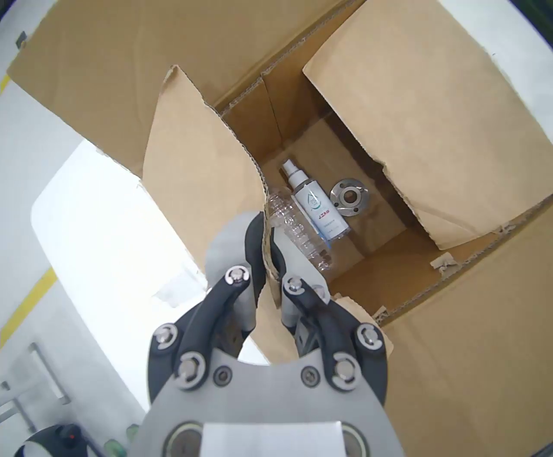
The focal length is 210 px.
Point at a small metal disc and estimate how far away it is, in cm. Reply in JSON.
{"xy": [350, 194], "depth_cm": 29.1}
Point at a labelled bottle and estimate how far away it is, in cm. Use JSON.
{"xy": [308, 192], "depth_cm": 25.7}
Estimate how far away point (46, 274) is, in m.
1.208
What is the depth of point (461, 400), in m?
0.134
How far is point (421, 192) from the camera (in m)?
0.178
